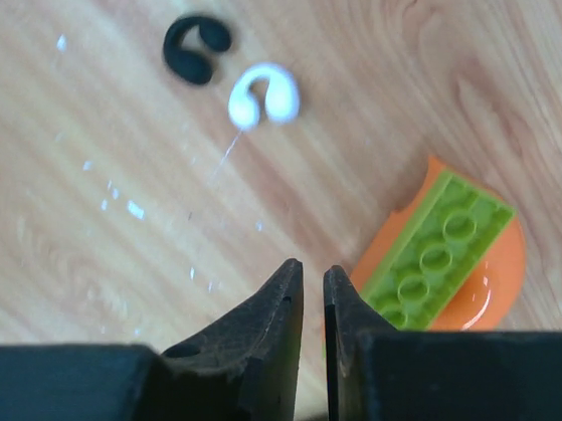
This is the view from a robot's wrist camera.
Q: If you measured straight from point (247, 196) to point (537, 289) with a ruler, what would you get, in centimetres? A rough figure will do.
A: 15 cm.
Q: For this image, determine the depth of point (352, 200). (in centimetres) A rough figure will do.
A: 19 cm.
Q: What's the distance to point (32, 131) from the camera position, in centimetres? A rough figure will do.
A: 19 cm.
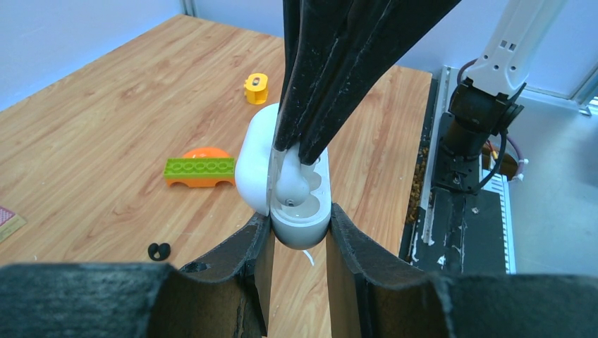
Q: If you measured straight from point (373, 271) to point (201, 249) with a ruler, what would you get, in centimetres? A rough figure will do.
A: 35 cm.
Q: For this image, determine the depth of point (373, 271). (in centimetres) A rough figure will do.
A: 7 cm.
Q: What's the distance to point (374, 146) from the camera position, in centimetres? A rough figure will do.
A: 53 cm.
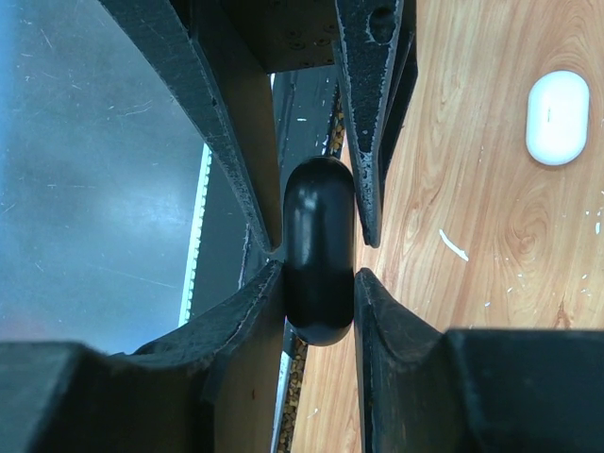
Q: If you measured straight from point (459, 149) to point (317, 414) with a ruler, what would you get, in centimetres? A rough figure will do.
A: 27 cm.
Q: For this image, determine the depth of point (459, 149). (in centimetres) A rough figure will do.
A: 32 cm.
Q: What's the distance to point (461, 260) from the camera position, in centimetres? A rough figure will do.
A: 33 cm.
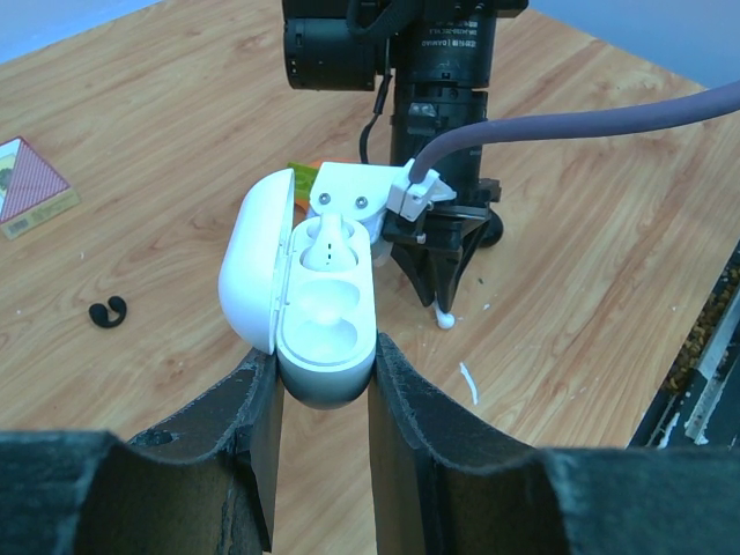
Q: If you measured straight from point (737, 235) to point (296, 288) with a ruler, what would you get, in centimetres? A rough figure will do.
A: 53 cm.
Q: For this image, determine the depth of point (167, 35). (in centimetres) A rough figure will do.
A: 59 cm.
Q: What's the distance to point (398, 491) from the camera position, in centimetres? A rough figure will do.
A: 9 cm.
